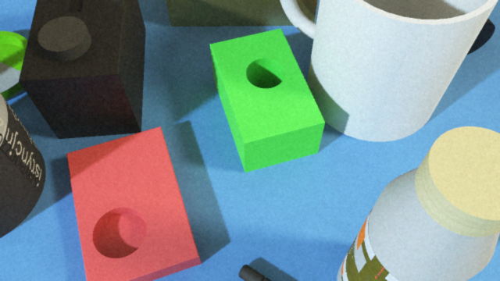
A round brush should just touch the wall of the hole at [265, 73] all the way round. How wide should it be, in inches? 0.9 inches
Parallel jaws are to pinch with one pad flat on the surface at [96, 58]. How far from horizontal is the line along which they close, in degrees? 90 degrees
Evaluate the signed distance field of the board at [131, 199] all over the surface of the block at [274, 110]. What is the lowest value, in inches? 1.6 inches
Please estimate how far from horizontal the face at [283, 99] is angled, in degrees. 0 degrees
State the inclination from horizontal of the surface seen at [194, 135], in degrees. 0 degrees
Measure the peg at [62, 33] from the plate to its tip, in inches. 0.3 inches
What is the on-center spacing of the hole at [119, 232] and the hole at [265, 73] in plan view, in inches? 4.7 inches
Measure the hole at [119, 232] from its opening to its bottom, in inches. 0.3 inches
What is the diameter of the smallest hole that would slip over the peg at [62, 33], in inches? 1.0 inches
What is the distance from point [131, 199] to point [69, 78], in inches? 2.9 inches
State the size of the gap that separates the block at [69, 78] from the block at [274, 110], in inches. 1.9 inches
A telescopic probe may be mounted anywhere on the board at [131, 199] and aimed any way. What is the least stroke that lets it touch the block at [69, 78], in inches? 0.3 inches
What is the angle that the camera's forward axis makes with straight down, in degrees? 32 degrees
